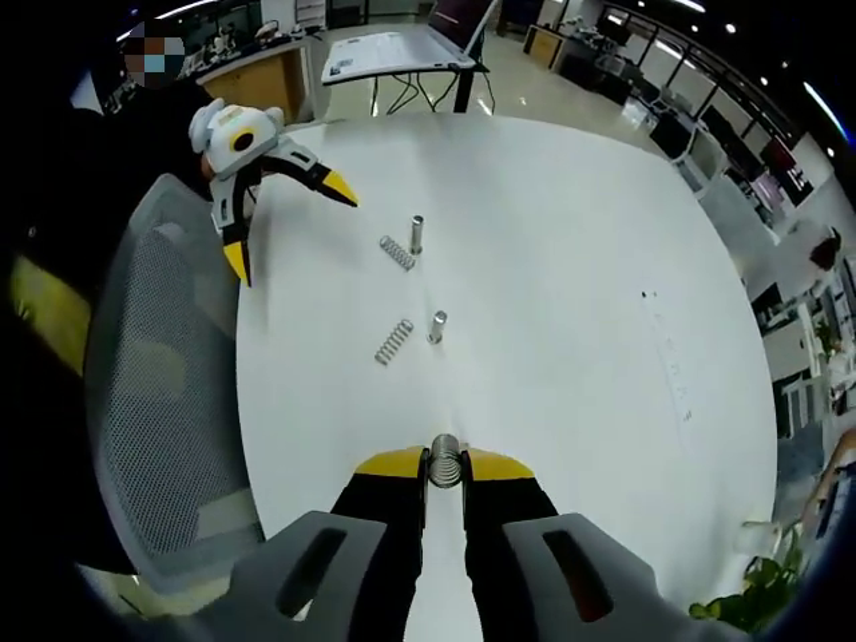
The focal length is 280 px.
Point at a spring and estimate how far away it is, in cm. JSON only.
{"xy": [403, 331], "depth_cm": 30.1}
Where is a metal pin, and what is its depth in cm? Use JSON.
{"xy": [438, 324], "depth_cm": 25.8}
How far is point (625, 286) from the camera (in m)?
0.368
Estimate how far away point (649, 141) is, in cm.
254.4
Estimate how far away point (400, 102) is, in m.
1.870
